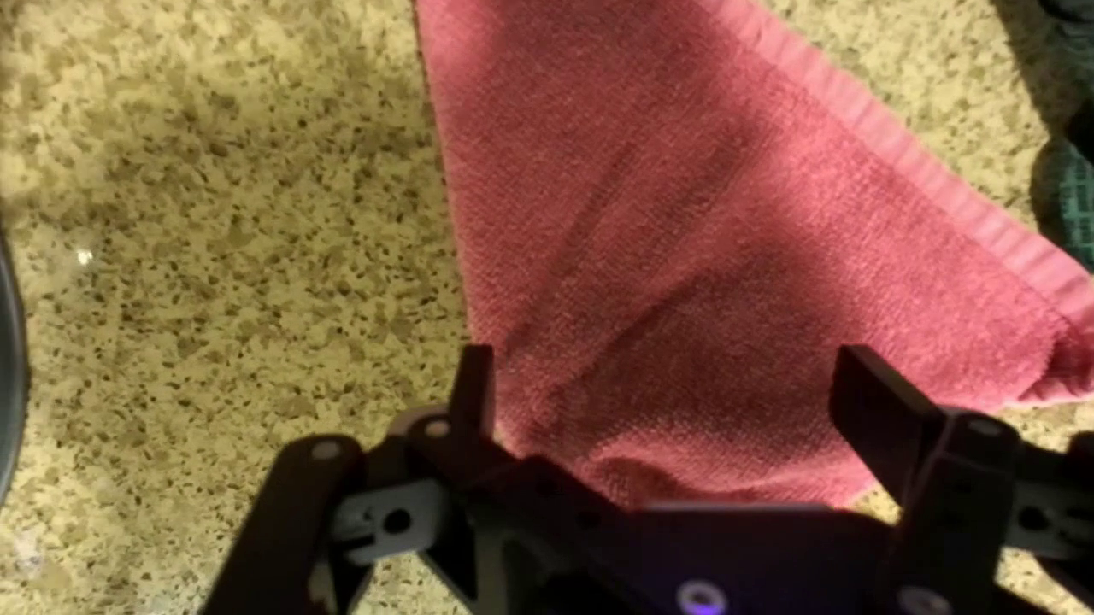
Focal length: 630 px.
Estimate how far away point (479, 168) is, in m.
0.18
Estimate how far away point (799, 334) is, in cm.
18.8
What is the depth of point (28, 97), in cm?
18.2
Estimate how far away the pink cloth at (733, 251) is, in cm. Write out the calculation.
True size ≈ 18.9 cm
Endpoints: (459, 251), (1059, 251)
Size in the image = 1059 - 459 = 600 px
Distance from the camera = focal length * true size / size in the image = 630 * 18.9 / 600 = 19.8 cm
